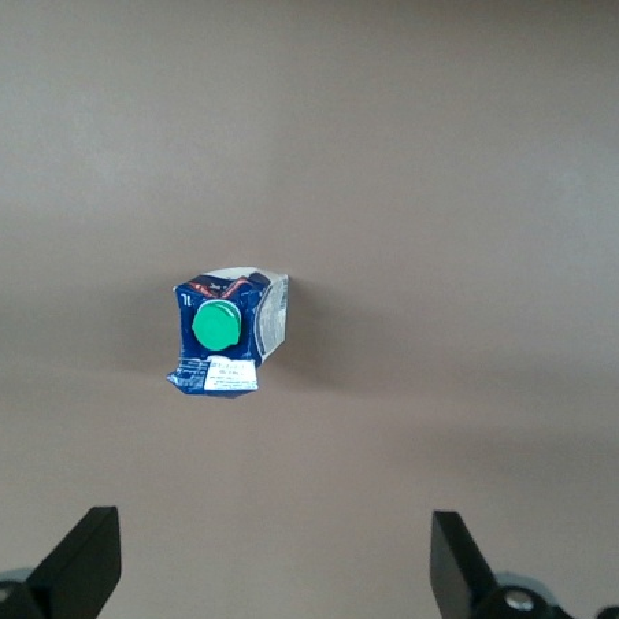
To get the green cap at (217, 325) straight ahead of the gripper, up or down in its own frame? Up.
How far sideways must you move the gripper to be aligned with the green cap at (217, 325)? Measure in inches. 2.1in left.
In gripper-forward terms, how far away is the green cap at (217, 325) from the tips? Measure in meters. 0.197m.
